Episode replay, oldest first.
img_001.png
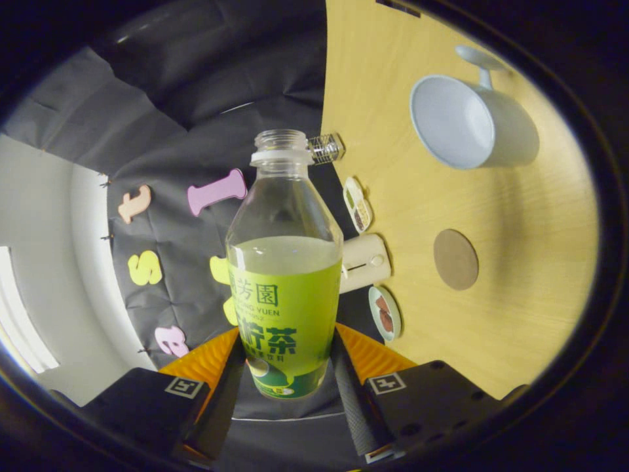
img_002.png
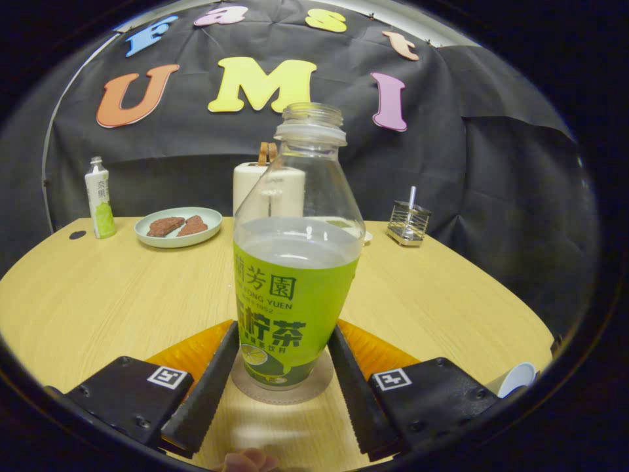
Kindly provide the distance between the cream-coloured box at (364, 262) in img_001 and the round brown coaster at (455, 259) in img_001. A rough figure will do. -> 23cm.
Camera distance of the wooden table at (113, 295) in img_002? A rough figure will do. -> 18cm.
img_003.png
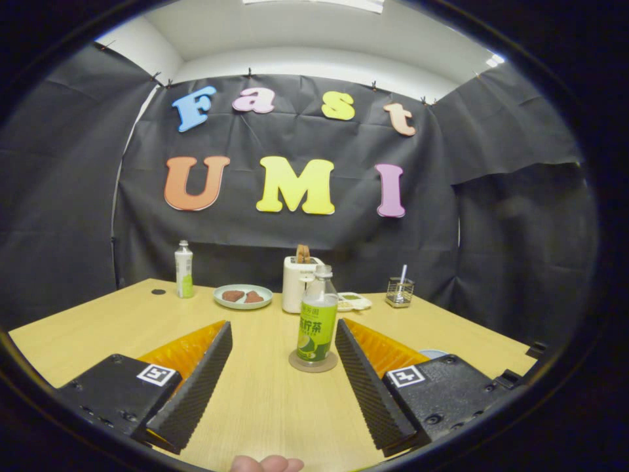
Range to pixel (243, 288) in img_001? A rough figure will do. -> 9cm.
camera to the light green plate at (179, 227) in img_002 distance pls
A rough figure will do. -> 40cm.
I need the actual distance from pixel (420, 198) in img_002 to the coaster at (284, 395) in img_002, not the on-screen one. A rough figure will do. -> 87cm.
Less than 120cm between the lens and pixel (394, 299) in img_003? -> Yes.
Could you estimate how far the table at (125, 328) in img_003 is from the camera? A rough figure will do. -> 28cm.
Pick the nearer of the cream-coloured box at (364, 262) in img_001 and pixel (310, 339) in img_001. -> Pixel (310, 339) in img_001.
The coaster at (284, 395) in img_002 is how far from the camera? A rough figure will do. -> 12cm.
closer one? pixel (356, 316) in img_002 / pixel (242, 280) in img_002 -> Pixel (242, 280) in img_002.
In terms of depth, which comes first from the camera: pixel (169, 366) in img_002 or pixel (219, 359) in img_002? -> Pixel (169, 366) in img_002.
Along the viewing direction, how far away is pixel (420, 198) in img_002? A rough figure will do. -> 78cm.
